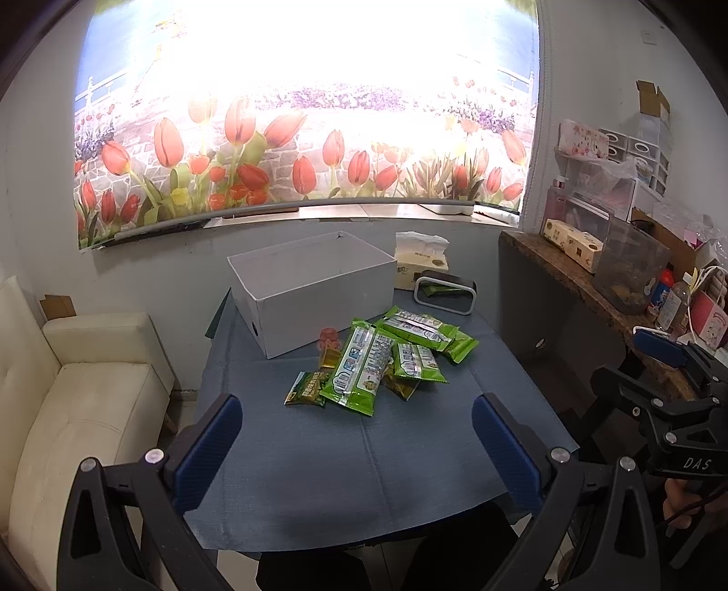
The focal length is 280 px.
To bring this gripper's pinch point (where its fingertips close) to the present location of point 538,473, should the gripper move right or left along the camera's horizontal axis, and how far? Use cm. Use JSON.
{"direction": "right", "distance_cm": 5.1}

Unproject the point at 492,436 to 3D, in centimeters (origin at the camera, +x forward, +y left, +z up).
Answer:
(8.8, -4.9, -4.5)

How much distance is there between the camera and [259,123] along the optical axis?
52.4 cm

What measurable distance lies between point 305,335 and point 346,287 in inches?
4.40

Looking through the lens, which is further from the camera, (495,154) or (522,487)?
(495,154)

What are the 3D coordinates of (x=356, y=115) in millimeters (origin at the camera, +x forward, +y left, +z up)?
(571, 8, 499)

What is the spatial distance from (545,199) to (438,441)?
934 mm

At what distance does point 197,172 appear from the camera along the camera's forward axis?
54.7cm

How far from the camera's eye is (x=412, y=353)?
0.447 metres

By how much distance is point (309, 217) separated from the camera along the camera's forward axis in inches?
28.94

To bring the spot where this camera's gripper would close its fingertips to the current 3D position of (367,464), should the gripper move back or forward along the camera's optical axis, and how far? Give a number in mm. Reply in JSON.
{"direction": "forward", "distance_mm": 189}

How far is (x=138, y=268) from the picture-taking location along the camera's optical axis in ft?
2.198

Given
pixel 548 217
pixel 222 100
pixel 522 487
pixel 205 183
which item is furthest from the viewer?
pixel 548 217

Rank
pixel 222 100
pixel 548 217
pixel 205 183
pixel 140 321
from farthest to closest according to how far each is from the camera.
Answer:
pixel 548 217 > pixel 140 321 > pixel 205 183 > pixel 222 100

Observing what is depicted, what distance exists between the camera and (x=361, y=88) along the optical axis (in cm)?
52.8

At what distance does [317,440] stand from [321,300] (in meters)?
0.230

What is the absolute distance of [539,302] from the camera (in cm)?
108.1

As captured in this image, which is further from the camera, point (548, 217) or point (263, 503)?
point (548, 217)

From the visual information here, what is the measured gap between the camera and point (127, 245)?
619 mm

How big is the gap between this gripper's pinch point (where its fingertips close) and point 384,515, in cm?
24.0

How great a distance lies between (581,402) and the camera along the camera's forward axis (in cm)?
108.5

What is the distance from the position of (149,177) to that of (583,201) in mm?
1351

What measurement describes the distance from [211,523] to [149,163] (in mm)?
773

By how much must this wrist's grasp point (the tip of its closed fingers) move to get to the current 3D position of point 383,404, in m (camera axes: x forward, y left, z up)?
(0.269, -0.035, -0.098)

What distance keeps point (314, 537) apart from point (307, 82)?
0.845 meters

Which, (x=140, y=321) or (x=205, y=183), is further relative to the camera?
(x=140, y=321)

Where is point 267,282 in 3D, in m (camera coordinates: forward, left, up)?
(0.606, 0.209, 0.074)
